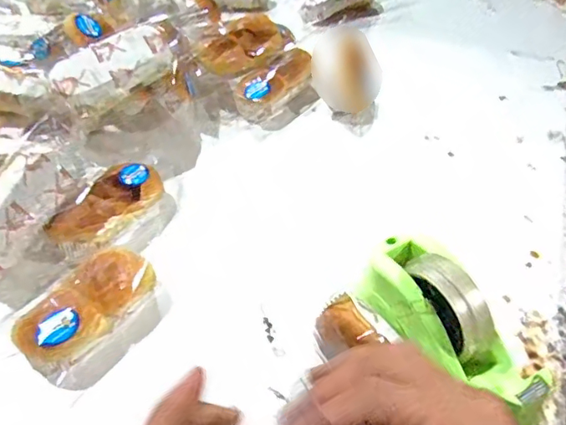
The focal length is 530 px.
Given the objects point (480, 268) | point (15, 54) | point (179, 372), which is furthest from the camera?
point (15, 54)

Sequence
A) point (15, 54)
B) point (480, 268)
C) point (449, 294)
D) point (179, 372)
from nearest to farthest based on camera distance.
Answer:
1. point (449, 294)
2. point (179, 372)
3. point (480, 268)
4. point (15, 54)

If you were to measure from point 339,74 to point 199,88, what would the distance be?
20.3cm

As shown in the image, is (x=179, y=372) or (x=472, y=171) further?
(x=472, y=171)

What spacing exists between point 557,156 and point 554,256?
0.18 meters

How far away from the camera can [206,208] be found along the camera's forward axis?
0.65 meters

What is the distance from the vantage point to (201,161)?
0.70m

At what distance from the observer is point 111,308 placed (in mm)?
502

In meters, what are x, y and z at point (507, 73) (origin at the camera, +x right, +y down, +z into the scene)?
(0.357, -0.222, 0.841)

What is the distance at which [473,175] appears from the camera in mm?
695

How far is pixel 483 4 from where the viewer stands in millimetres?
1009

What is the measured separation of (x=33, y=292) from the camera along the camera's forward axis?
1.782 ft

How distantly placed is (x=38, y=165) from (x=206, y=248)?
0.653 feet

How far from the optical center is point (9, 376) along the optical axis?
0.48 m

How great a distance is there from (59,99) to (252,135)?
0.25m

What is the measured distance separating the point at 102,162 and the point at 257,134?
209 mm

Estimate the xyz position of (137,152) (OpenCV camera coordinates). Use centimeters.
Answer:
(-18.6, -7.7, 67.6)

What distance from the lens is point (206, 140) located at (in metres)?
0.72

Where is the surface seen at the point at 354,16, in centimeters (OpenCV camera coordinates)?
(12.9, -35.3, 95.0)

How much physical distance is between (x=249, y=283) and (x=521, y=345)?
0.28 metres

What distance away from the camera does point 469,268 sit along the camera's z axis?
1.931 ft

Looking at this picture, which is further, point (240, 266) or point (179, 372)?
point (240, 266)

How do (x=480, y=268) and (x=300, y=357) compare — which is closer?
(x=300, y=357)
